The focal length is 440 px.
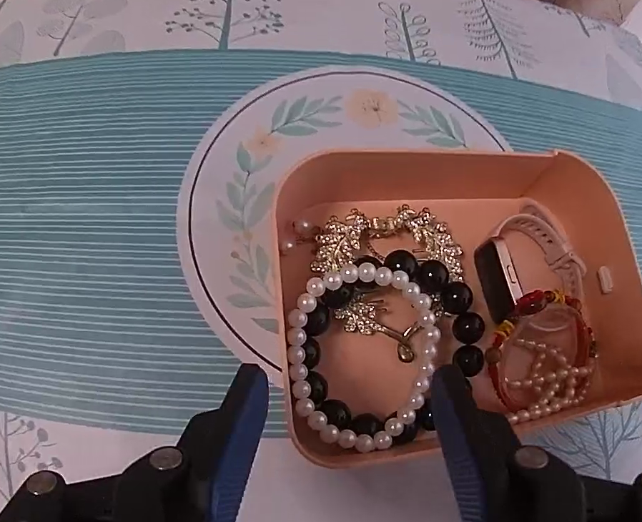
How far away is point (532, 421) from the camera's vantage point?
17.9 cm

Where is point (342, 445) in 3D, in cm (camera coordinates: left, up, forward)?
(-0.8, -7.8, 17.5)

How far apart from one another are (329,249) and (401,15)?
0.731ft

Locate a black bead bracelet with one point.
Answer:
[463, 306]

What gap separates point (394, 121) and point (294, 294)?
0.436 feet

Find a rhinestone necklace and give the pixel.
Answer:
(363,234)

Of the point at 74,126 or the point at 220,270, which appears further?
the point at 74,126

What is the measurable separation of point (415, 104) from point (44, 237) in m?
0.250

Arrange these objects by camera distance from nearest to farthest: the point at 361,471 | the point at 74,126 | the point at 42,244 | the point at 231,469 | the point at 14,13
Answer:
the point at 231,469 < the point at 361,471 < the point at 42,244 < the point at 74,126 < the point at 14,13

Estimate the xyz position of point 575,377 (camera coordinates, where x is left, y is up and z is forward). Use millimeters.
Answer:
(-139, -65, 207)

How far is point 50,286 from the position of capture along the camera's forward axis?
0.696ft

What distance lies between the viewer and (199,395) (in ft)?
0.664

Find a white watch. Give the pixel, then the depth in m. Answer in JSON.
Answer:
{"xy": [535, 234], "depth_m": 0.243}

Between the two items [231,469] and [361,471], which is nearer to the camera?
[231,469]

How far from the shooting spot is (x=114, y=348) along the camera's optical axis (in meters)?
0.205

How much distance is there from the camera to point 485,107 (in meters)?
0.287

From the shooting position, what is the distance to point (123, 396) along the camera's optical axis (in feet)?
0.647

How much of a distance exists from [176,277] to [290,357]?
0.078 meters

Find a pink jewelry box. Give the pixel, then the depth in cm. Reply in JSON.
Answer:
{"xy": [578, 177], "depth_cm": 21.9}

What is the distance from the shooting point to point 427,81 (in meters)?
0.290

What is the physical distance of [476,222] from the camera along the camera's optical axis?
0.250 meters

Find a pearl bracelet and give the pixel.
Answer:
(300, 335)
